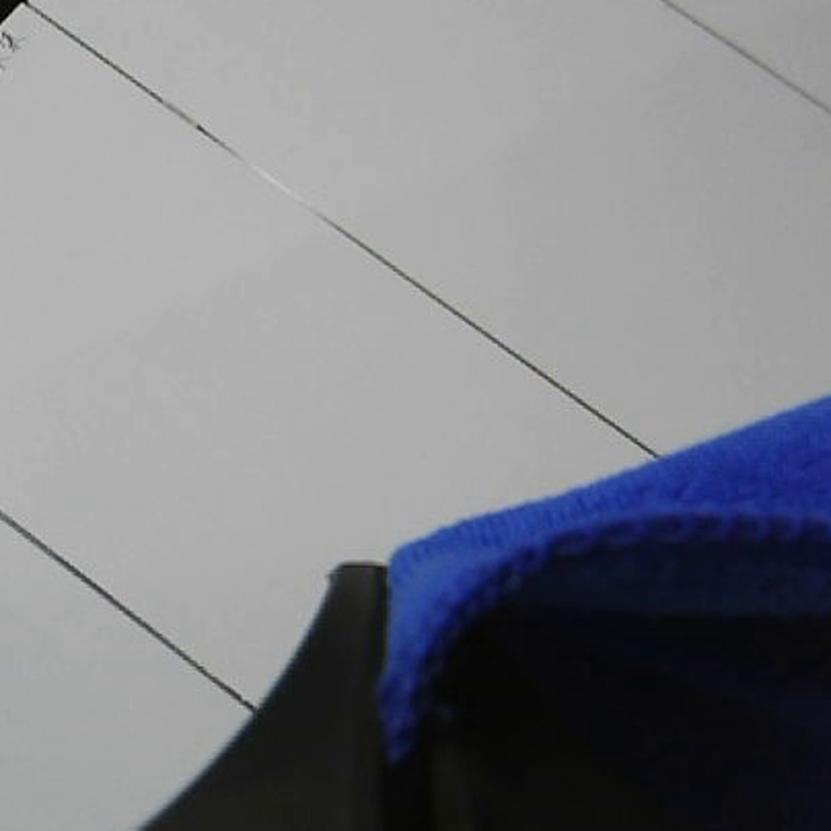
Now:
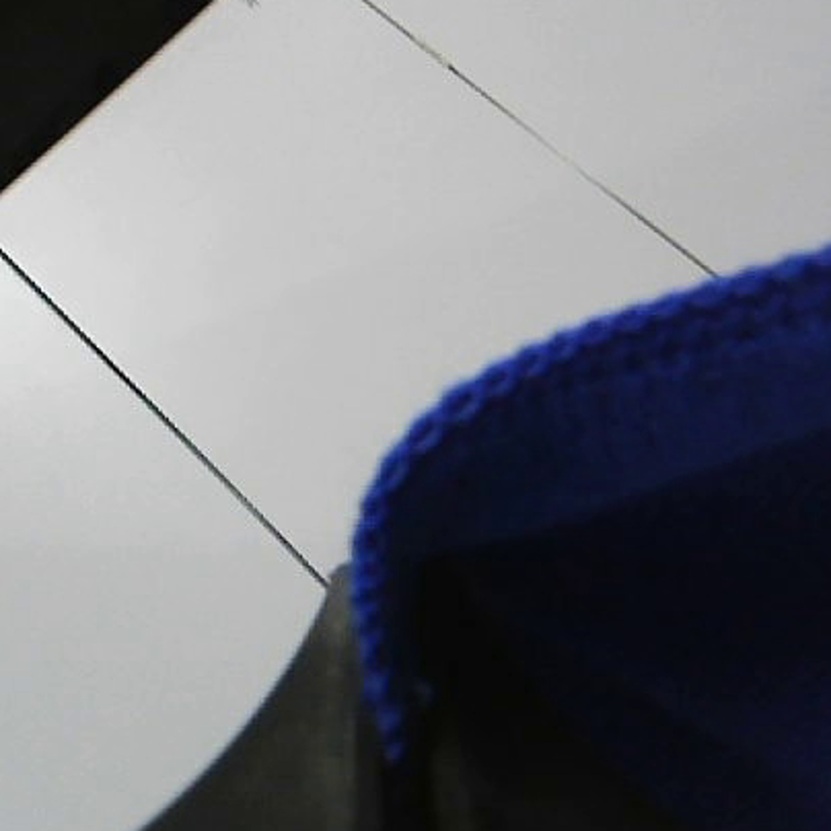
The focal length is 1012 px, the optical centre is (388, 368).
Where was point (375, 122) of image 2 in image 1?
[132, 181]
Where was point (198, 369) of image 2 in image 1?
out of view
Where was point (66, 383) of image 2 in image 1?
out of view
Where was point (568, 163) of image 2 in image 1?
[312, 213]
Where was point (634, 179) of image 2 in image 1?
[369, 225]
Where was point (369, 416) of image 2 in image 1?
[154, 455]
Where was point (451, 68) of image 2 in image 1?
[200, 129]
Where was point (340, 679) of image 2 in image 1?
on the gripper
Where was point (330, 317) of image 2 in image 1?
[108, 368]
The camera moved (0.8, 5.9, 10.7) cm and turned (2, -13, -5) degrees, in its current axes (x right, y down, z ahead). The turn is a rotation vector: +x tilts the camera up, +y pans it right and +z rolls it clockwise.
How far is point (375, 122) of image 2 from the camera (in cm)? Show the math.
Same point in image 1: (132, 181)
Lens distortion: small
Without the rotation = (132, 181) rotated by (-2, 13, 5) degrees = (382, 211)
Disparity in y = 211 - 122 = 89 px
Pixels from centre = 211 - 368 = -157 px
Depth = (focal length · move down - pixels from centre · move ahead) / disparity = (1012 · 5.9 - (-157) · 10.7) / 89 = (5970.8 - (-1679.9)) / 89 = 7650.7 / 89 = 86.0 cm
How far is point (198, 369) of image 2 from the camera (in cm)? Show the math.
Same point in image 1: out of view, so can't triangulate
Depth ≈ 81.0 cm
